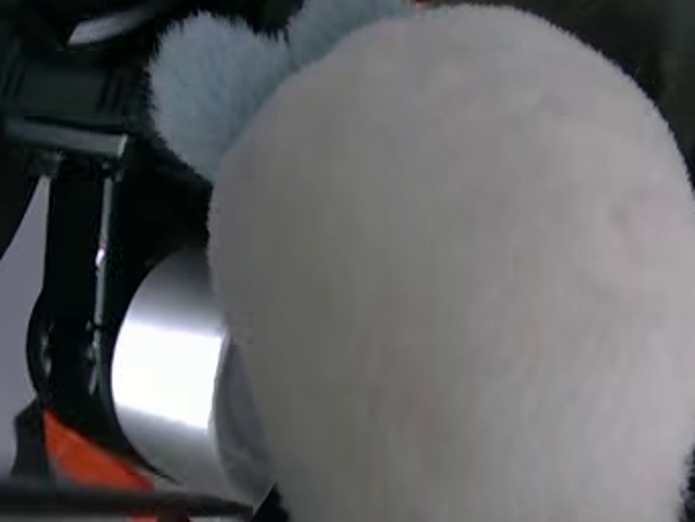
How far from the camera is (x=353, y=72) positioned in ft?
0.22

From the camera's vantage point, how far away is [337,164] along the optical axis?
62mm

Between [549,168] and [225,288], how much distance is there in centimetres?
2.8

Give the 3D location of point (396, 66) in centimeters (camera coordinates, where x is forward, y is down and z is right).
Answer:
(6.6, -1.5, 0.4)

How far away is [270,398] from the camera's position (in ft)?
0.21

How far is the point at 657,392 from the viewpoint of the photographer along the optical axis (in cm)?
5.8

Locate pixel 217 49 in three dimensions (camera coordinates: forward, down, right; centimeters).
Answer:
(8.6, -2.1, -1.3)

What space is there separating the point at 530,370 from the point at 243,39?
5.0 centimetres

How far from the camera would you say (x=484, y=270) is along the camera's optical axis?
0.187 ft

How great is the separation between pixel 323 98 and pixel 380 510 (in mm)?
32

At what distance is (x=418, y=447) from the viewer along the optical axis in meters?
0.06

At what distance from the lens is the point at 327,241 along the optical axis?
6.1 cm

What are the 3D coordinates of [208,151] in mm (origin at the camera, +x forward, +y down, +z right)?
(82, -11, -14)

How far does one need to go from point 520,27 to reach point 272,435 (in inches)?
1.56

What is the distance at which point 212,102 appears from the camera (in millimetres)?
83

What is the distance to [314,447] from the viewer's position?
61 mm
